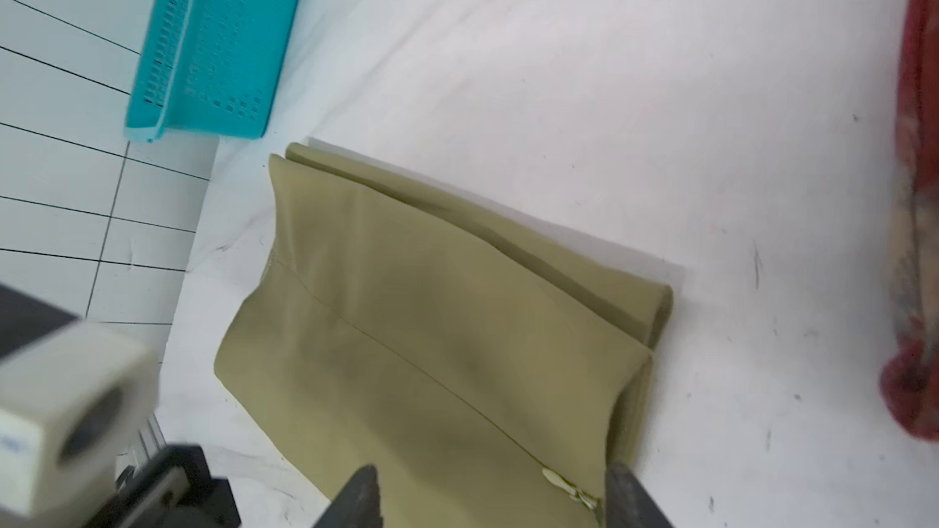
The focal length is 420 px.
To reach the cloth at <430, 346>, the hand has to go left.
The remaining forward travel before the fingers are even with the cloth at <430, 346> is 5 in.
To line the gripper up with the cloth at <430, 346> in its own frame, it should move 2 in left and 3 in down.
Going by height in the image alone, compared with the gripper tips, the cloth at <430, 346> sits higher.
